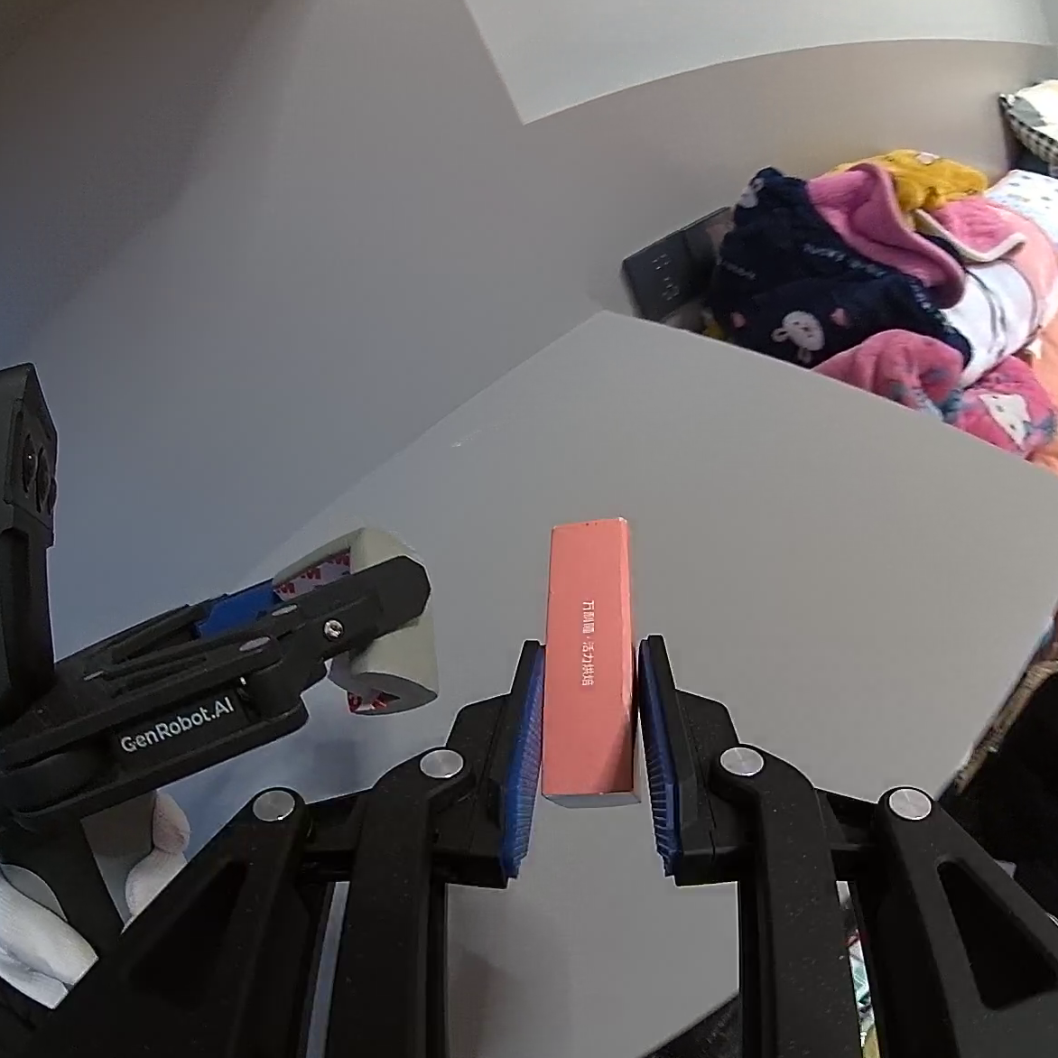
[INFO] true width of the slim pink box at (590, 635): 1.9cm.
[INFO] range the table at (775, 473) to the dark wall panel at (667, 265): 36.1cm.
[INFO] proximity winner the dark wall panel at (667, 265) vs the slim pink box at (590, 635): The slim pink box.
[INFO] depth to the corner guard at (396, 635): 15.1cm.
